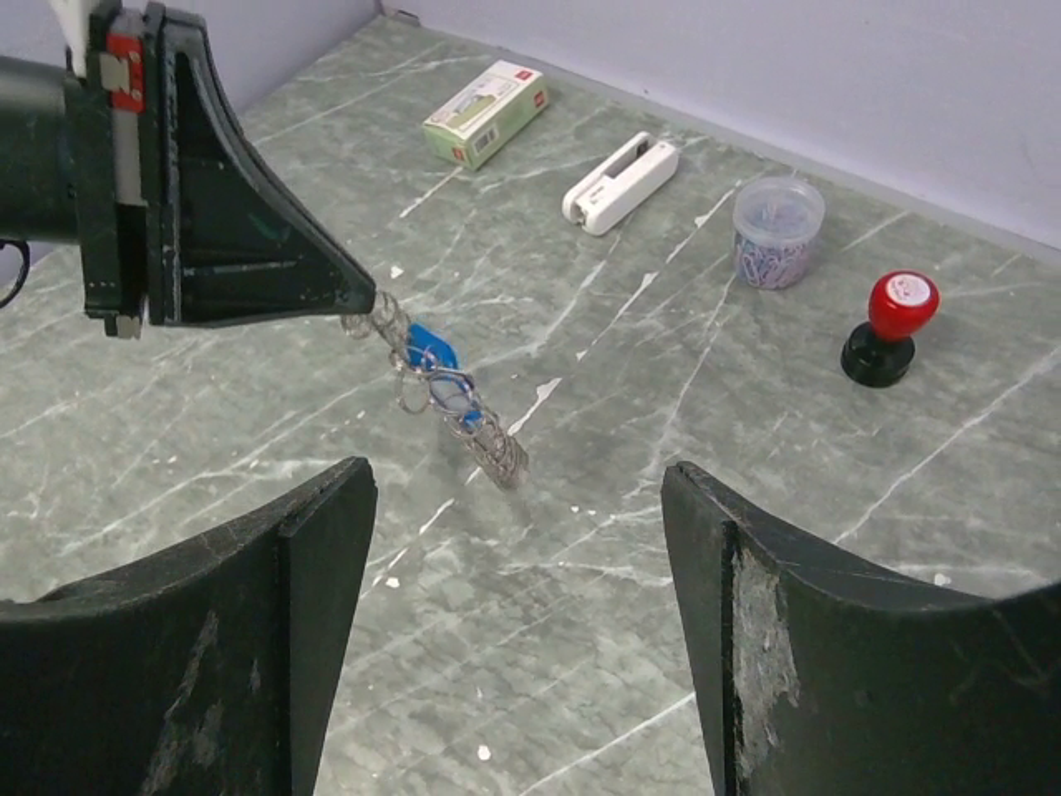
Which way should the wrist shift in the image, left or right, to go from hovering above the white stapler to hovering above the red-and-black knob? right
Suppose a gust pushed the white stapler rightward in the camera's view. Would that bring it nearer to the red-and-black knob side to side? yes
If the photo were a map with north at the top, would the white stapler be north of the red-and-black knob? yes
